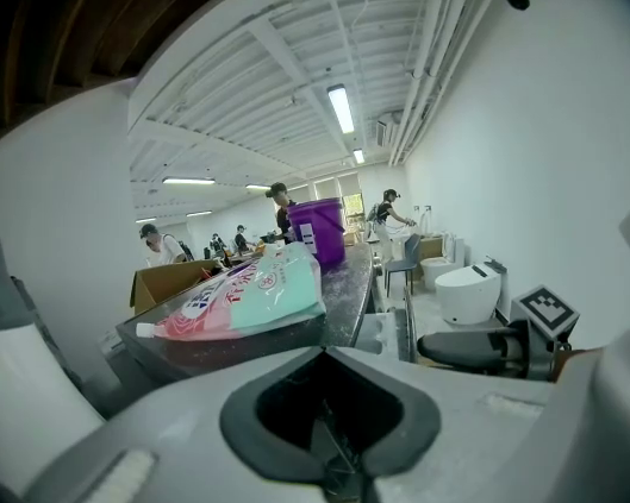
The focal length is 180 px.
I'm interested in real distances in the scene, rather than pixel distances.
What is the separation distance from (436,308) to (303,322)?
84.47 inches

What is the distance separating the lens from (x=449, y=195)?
2.25 m

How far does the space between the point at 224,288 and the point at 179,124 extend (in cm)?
278.7

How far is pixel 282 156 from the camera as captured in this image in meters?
3.90

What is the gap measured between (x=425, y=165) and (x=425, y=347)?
3.93 meters

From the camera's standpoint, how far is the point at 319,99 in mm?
1818

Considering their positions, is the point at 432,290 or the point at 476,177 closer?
the point at 476,177

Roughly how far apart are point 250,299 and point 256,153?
13.187 feet

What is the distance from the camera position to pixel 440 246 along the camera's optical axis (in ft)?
7.51

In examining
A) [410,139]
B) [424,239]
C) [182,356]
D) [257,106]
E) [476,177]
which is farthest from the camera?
[410,139]

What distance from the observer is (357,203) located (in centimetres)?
454.7

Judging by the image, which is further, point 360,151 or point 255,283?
point 360,151

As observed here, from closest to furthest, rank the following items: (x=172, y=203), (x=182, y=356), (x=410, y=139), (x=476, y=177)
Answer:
(x=182, y=356)
(x=476, y=177)
(x=410, y=139)
(x=172, y=203)

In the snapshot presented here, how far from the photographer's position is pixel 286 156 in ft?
13.01

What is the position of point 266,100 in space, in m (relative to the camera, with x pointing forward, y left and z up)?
(1.865, 0.622, 1.915)

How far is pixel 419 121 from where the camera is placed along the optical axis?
241.0cm

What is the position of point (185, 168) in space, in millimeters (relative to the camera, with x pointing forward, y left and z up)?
(2970, 2568, 1670)

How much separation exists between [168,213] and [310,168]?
4.05 meters

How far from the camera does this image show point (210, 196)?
4317 mm

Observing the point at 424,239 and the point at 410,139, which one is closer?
the point at 424,239

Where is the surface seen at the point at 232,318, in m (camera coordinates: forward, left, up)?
(0.177, 0.089, -0.071)

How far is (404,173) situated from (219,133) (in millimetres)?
4186

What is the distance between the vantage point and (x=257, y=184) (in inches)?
173.86
